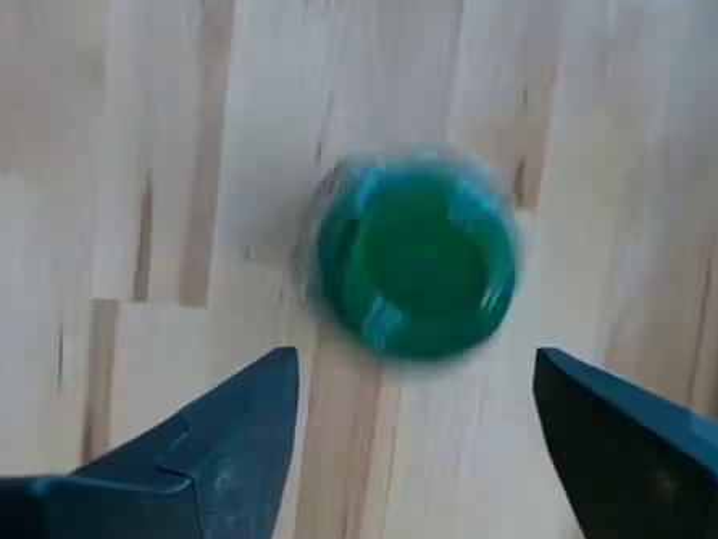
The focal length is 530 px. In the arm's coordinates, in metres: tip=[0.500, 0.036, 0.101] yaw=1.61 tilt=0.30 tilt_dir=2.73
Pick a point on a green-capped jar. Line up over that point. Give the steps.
Green-capped jar: pixel (412, 273)
Spot straight below the gripper: (419, 369)
Offset right in the picture ~ -0.003 m
Offset up in the picture ~ 0.020 m
Picture right, in the arm's axes = (cos(yaw), sin(yaw)) = (cos(1.61), sin(1.61)) = (-0.039, 0.999)
Picture up, in the arm's axes = (-sin(yaw), cos(yaw)) = (-0.999, -0.039)
Move = offset right * picture right + offset up * picture up = -0.003 * (-0.039, 0.999) + 0.020 * (-0.999, -0.039) = (-0.020, -0.004) m
Goal = tip + move = (0.500, 0.036) + (-0.020, -0.004) = (0.480, 0.032) m
Length of the move = sqrt((-0.020)**2 + (-0.004)**2) = 0.02040 m
Lined up before moving (within 0.02 m)? 0.02040 >= 0.02, so no
